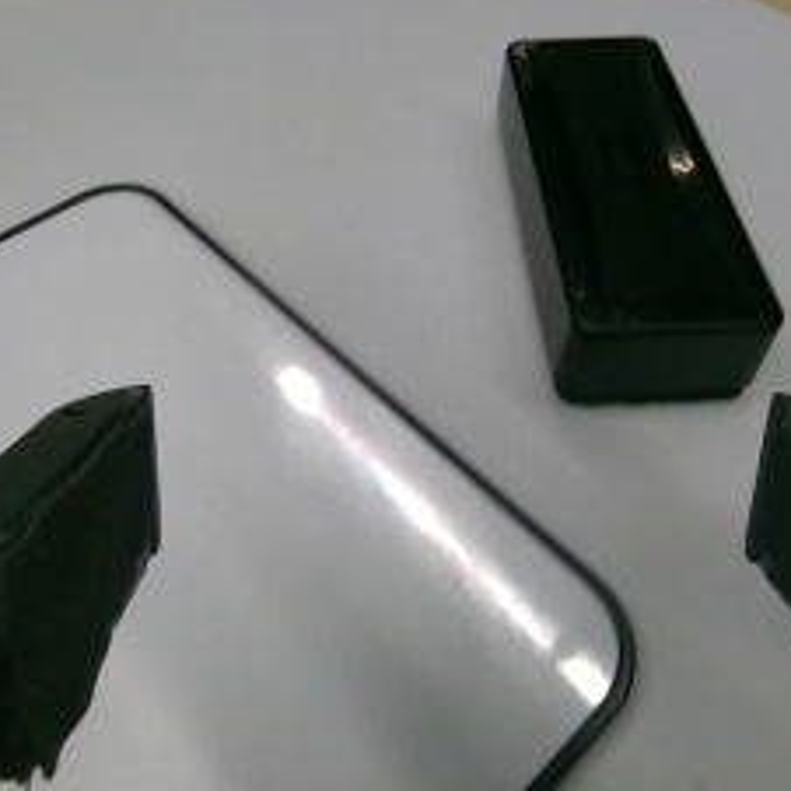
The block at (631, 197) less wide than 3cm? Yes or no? no
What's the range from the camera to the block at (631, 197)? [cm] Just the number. 19.5
